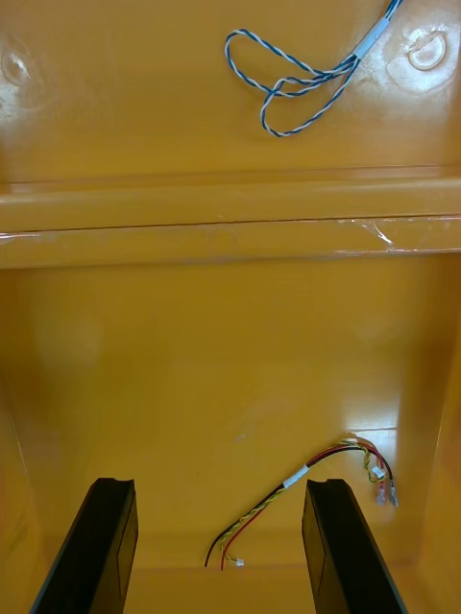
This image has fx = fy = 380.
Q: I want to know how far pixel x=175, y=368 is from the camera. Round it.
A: The depth is 10 inches.
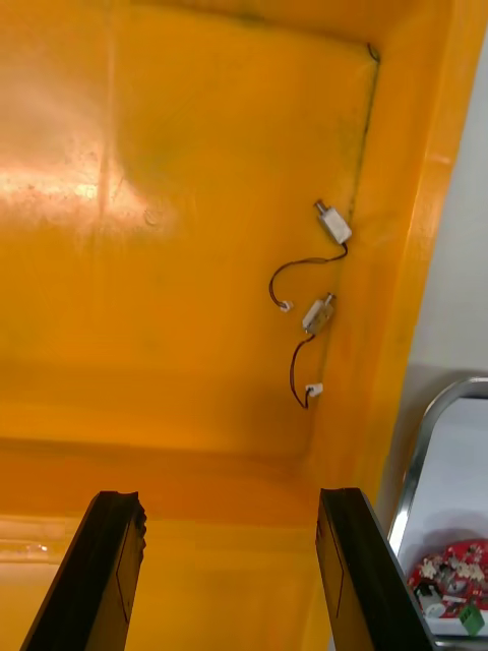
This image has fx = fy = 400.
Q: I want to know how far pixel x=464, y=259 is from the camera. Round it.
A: The depth is 10 inches.
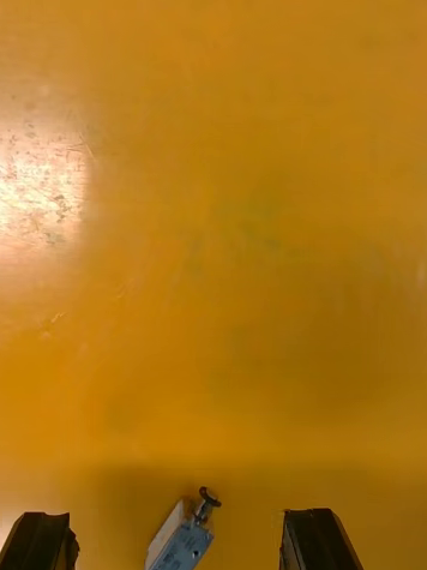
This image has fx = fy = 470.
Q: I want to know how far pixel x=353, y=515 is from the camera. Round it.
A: The depth is 5 inches.
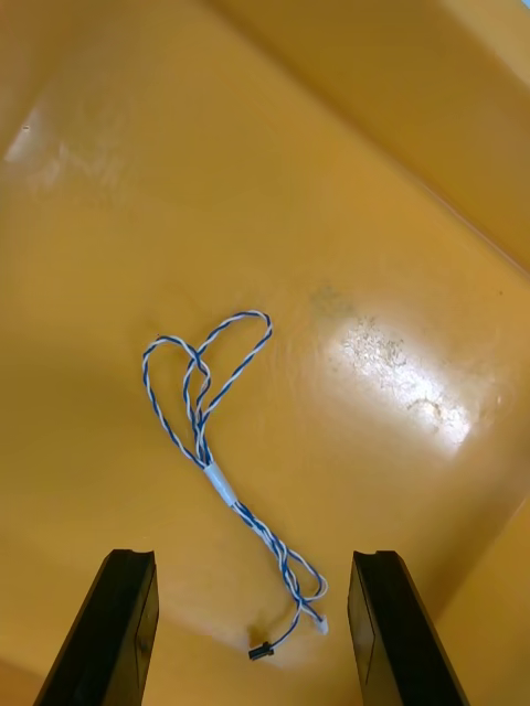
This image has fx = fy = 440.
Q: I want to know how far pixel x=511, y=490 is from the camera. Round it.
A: The depth is 9 inches.
